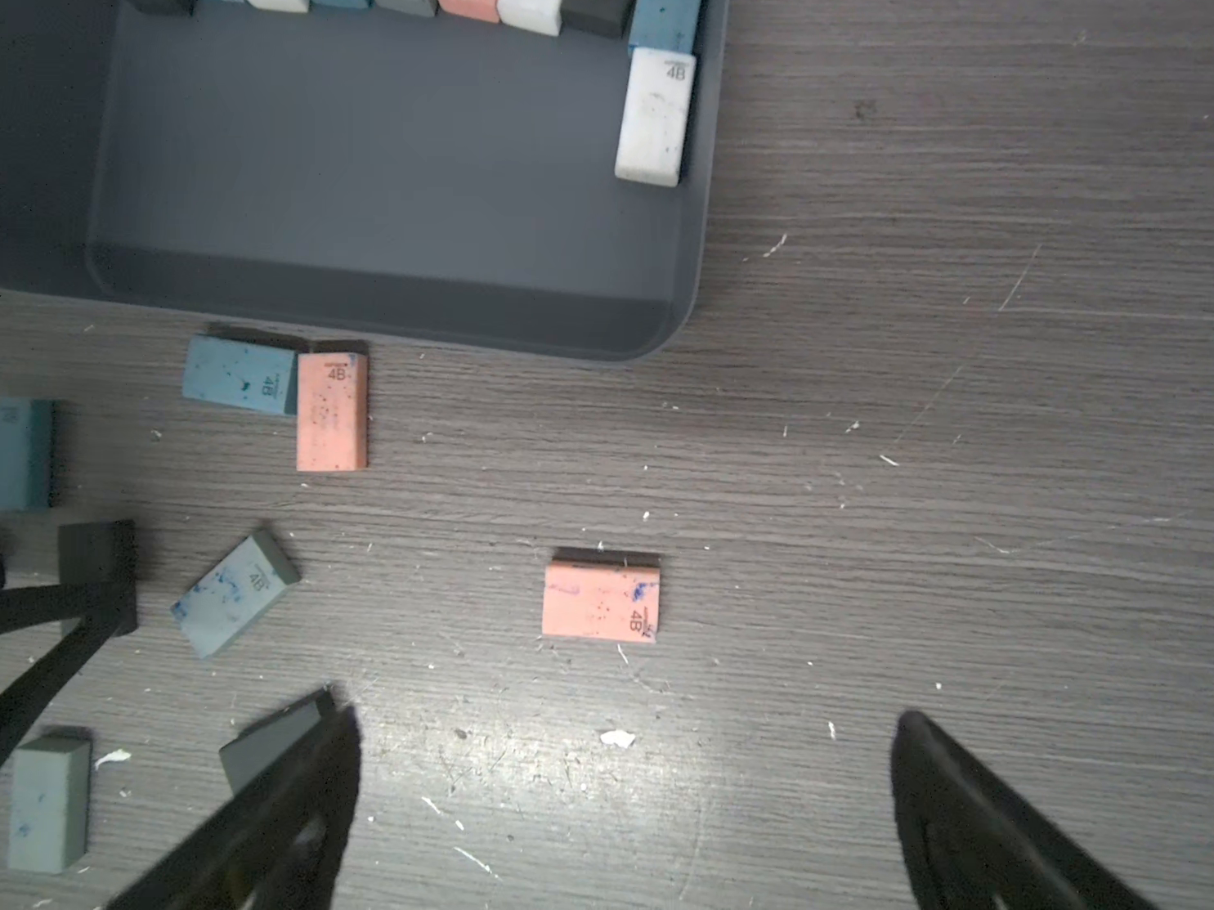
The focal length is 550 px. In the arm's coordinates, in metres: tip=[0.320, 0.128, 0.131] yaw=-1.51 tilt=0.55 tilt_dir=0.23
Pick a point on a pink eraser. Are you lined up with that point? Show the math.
Pink eraser: pixel (332, 376)
Going straight down, the gripper lands at: (674, 587)
Gap right in the picture ≈ -0.135 m
Gap up in the picture ≈ 0.076 m
Picture right, in the arm's axes = (cos(yaw), sin(yaw)) = (cos(-1.51), sin(-1.51)) = (0.061, -0.998)
Picture up, in the arm's axes = (-sin(yaw), cos(yaw)) = (0.998, 0.061)
Move = gap right × picture right + gap up × picture up = -0.135 × (0.061, -0.998) + 0.076 × (0.998, 0.061) = (0.068, 0.139) m
New position = tip + move = (0.320, 0.128) + (0.068, 0.139) = (0.388, 0.267) m
Length of the move = √(0.068² + 0.139²) = 0.155 m
Lined up (within 0.02 m)? 0.155 ≥ 0.02, so no
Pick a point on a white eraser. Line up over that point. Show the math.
White eraser: pixel (659, 94)
Going straight down, the gripper lands at: (674, 587)
Gap right in the picture ≈ -0.005 m
Gap up in the picture ≈ 0.177 m
Picture right, in the arm's axes = (cos(yaw), sin(yaw)) = (cos(-1.51), sin(-1.51)) = (0.061, -0.998)
Picture up, in the arm's axes = (-sin(yaw), cos(yaw)) = (0.998, 0.061)
Move = gap right × picture right + gap up × picture up = -0.005 × (0.061, -0.998) + 0.177 × (0.998, 0.061) = (0.176, 0.016) m
New position = tip + move = (0.320, 0.128) + (0.176, 0.016) = (0.496, 0.144) m
Length of the move = √(0.176² + 0.016²) = 0.177 m
Lined up already (within 0.02 m)? 0.177 ≥ 0.02, so no
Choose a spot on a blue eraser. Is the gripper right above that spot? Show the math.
Blue eraser: pixel (234, 373)
Going straight down, the gripper lands at: (674, 587)
Gap right in the picture ≈ -0.177 m
Gap up in the picture ≈ 0.078 m
Picture right, in the arm's axes = (cos(yaw), sin(yaw)) = (cos(-1.51), sin(-1.51)) = (0.061, -0.998)
Picture up, in the arm's axes = (-sin(yaw), cos(yaw)) = (0.998, 0.061)
Move = gap right × picture right + gap up × picture up = -0.177 × (0.061, -0.998) + 0.078 × (0.998, 0.061) = (0.067, 0.181) m
New position = tip + move = (0.320, 0.128) + (0.067, 0.181) = (0.387, 0.309) m
Length of the move = √(0.067² + 0.181²) = 0.193 m
Lined up (within 0.02 m)? 0.193 ≥ 0.02, so no
